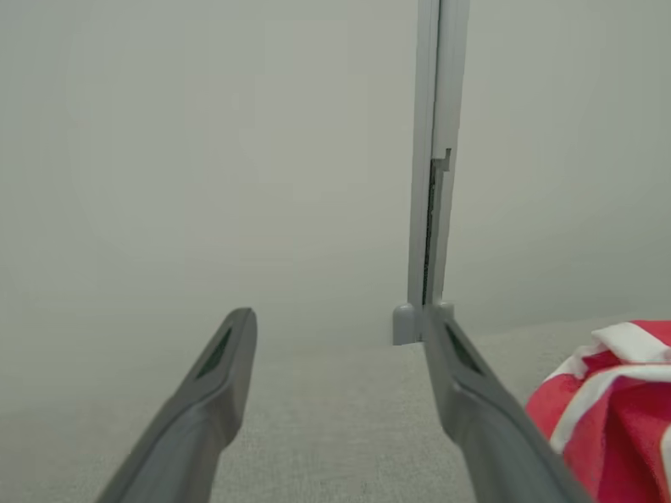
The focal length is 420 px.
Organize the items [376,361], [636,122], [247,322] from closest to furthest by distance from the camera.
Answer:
[247,322]
[376,361]
[636,122]

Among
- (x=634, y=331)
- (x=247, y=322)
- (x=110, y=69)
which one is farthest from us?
(x=110, y=69)

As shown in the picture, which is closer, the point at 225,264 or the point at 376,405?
the point at 376,405

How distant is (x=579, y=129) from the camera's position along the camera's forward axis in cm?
66.4

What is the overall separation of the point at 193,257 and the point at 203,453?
1.984 ft

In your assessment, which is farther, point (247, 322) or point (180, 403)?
point (247, 322)

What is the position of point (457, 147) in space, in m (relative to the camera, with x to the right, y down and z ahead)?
(0.184, -0.157, 0.645)

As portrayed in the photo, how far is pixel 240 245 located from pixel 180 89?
0.736ft

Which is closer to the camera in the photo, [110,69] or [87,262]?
[110,69]

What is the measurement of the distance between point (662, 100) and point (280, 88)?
0.607m

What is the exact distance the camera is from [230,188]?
61.1 centimetres

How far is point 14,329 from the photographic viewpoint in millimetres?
633

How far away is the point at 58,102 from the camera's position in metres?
0.539

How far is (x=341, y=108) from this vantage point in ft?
1.961

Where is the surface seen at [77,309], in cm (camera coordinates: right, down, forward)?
(-39.5, 8.9, 63.8)

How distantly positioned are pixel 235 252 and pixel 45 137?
282 mm

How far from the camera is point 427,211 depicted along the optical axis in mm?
684

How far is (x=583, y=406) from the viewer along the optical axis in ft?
0.586

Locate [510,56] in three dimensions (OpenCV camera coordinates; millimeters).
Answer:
(249, -278, 609)

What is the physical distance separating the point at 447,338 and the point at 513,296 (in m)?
0.744

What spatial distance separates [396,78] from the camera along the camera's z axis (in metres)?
0.596

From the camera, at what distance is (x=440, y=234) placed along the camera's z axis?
0.698 metres

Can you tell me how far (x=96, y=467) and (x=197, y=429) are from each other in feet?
0.931
